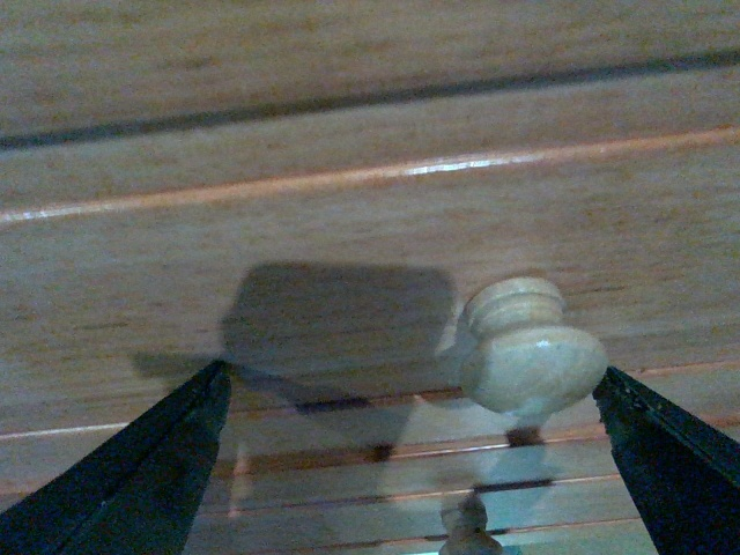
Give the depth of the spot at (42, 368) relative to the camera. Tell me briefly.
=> It's roughly 9.4 centimeters from the lens.
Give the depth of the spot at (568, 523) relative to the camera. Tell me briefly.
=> It's roughly 20.7 centimeters from the lens.
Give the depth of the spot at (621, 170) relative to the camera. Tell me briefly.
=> It's roughly 6.7 centimeters from the lens.
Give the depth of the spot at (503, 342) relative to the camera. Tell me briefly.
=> It's roughly 7.3 centimeters from the lens.
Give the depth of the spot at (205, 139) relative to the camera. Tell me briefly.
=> It's roughly 6.0 centimeters from the lens.
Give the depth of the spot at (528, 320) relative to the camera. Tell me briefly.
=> It's roughly 7.6 centimeters from the lens.
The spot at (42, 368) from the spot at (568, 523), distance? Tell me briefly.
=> Roughly 21.3 centimeters.
